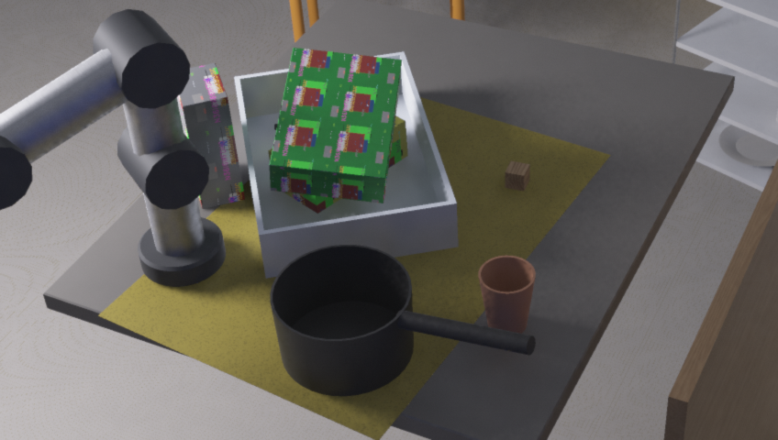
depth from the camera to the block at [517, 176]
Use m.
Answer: 1.85m
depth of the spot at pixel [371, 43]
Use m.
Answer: 2.19m
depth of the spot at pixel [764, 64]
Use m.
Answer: 2.96m
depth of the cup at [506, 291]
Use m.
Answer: 1.58m
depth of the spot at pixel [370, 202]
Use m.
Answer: 1.86m
